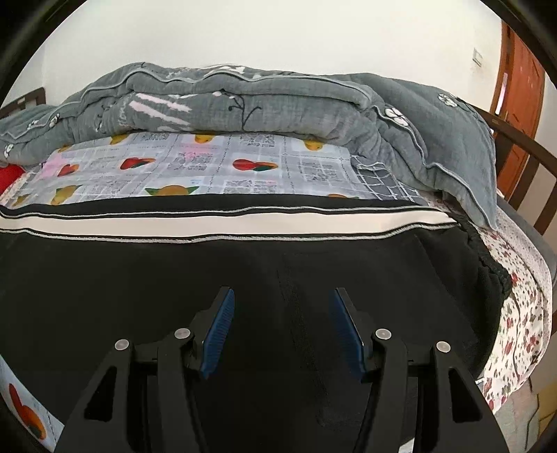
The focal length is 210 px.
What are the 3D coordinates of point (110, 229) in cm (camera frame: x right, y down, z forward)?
(-19.8, -0.9, 19.0)

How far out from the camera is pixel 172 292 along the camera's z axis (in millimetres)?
156

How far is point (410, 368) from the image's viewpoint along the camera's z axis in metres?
0.059

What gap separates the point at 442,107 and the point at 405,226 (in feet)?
1.528

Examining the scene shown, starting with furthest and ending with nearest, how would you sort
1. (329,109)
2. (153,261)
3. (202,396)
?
1. (329,109)
2. (153,261)
3. (202,396)

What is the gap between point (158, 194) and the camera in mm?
269

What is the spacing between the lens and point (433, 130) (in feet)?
1.242

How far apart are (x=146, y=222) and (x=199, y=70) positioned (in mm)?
485

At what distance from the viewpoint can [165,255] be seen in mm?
180

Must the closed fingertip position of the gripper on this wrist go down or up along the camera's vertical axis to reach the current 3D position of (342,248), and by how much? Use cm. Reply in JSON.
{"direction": "up", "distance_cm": 2.5}

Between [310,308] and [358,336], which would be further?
[310,308]

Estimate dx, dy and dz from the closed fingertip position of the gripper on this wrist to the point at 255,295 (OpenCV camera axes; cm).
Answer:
(-2.3, 1.0, 3.8)

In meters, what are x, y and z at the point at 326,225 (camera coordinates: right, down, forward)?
(0.048, -0.012, 0.232)

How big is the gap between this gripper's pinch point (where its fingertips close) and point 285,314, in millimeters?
36

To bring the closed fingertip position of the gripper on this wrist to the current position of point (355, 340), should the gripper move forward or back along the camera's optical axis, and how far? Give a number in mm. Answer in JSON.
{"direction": "back", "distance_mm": 55}

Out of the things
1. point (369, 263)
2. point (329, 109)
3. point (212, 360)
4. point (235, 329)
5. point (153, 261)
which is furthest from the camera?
point (329, 109)

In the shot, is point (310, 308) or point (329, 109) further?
point (329, 109)

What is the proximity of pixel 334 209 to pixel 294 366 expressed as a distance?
177mm

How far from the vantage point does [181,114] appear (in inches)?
14.54

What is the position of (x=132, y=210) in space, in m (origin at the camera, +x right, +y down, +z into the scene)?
(-0.180, -0.032, 0.211)

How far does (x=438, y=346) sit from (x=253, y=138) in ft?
1.581

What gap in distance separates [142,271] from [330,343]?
169mm

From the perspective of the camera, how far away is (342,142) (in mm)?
442

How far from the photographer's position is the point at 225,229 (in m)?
0.215

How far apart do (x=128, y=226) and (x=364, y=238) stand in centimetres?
26.6

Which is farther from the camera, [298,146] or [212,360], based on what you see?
[298,146]

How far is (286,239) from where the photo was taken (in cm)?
21.4
